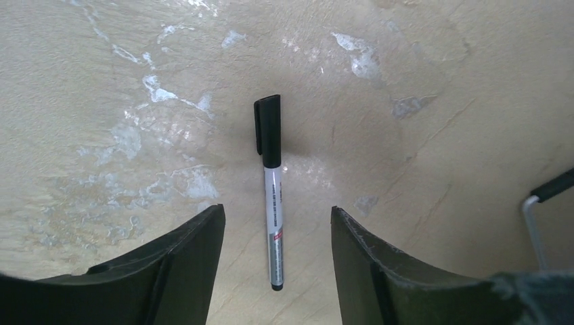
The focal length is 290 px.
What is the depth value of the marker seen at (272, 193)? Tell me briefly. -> Close to 18.1 cm.
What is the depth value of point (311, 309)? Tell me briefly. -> Close to 23.7 cm.
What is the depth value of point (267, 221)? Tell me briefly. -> Close to 19.2 cm.
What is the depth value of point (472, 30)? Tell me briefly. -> Close to 16.3 cm.
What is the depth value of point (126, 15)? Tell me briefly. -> Close to 13.9 cm.
